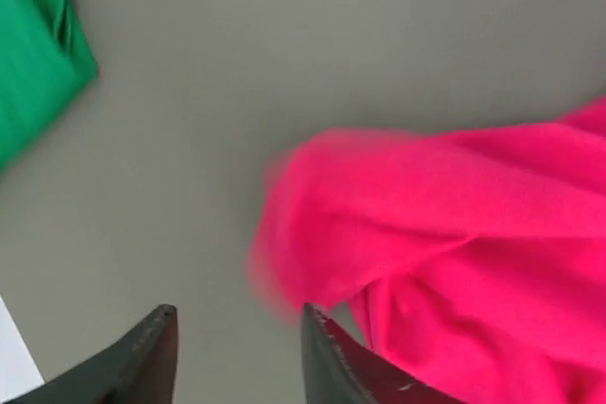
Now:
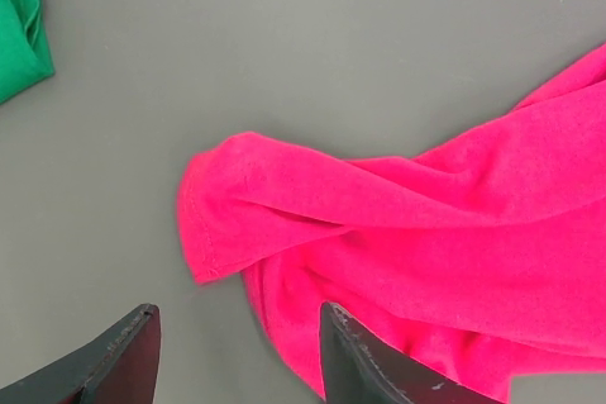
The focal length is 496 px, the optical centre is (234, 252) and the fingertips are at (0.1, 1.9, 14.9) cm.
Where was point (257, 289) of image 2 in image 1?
[365, 324]
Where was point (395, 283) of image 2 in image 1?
[547, 310]
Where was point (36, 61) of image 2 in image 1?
[72, 73]
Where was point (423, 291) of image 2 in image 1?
[577, 320]
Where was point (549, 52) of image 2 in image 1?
out of view
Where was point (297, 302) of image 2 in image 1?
[415, 337]
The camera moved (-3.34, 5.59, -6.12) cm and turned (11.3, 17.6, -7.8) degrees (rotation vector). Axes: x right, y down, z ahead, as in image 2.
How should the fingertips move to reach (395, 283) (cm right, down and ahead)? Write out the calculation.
In image 1: (547, 310)
Lens distortion: small
Corrected for the turn = (547, 310) rotated by (-11.3, -17.6, 7.8) degrees = (357, 429)
Shift in y = 429 − 283 = 146 px
Pixels from centre = 429 − 252 = 177 px
Depth = (focal length × move down − pixels from centre × move ahead) ÷ shift = (496 × 5.59 − 177 × (-6.12)) ÷ 146 = (2772.64 − (-1083.24)) ÷ 146 = 3855.88 ÷ 146 = 26.4 cm
Right of the camera = (x − centre x) × depth ÷ focal length = (395 − 234) × 26.4 ÷ 496 = 8.6 cm
Down from the camera = (y − centre y) × depth ÷ focal length = (283 − 252) × 26.4 ÷ 496 = 1.6 cm
From the fingertips = (right, down, depth) − fingertips = (8.6, 1.6, 26.4) − (0.1, 1.9, 14.9) = (8.5, -0.3, 11.5) cm
Would the fingertips close on that exact spot? no
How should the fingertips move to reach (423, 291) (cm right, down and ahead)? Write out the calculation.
In image 1: (577, 320)
Lens distortion: small
Corrected for the turn = (577, 320) rotated by (-11.3, -17.6, 7.8) degrees = (381, 440)
Shift in y = 440 − 291 = 149 px
Pixels from centre = 440 − 252 = 188 px
Depth = (focal length × move down − pixels from centre × move ahead) ÷ shift = (496 × 5.59 − 188 × (-6.12)) ÷ 149 = (2772.64 − (-1150.56)) ÷ 149 = 3923.2 ÷ 149 = 26.3 cm
Right of the camera = (x − centre x) × depth ÷ focal length = (423 − 234) × 26.3 ÷ 496 = 10.0 cm
Down from the camera = (y − centre y) × depth ÷ focal length = (291 − 252) × 26.3 ÷ 496 = 2.1 cm
From the fingertips = (right, down, depth) − fingertips = (10.0, 2.1, 26.3) − (0.1, 1.9, 14.9) = (9.9, 0.2, 11.4) cm
Would the fingertips close on that exact spot? no
